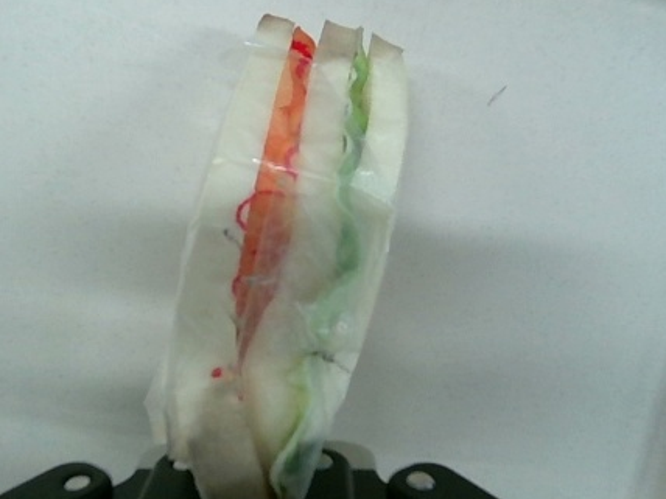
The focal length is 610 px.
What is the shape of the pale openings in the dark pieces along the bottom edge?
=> Round or oval
what's the real distance the spot at pixel (x=0, y=153) to the sandwich at pixel (x=304, y=246)
Report lengths in meters. Leave out the unit.
=> 0.143
Give the depth of the spot at pixel (x=542, y=362) relative to the camera. Report lengths in meters. Leave out the unit.
=> 0.250
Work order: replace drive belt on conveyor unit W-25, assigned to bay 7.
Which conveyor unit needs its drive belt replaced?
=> The drive belt needs replacing on conveyor unit W-25.
Farther one, the spot at pixel (x=369, y=69) or the sandwich at pixel (x=304, y=246)?
=> spot at pixel (x=369, y=69)
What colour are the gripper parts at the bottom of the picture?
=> Black or dark grey
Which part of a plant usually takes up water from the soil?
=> The roots usually take up water from the soil.
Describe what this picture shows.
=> A gripper's dark parts are at the bottom edge, with a sandwich in clear wrapping, with orange and green layers, standing upright against a plain pale background.
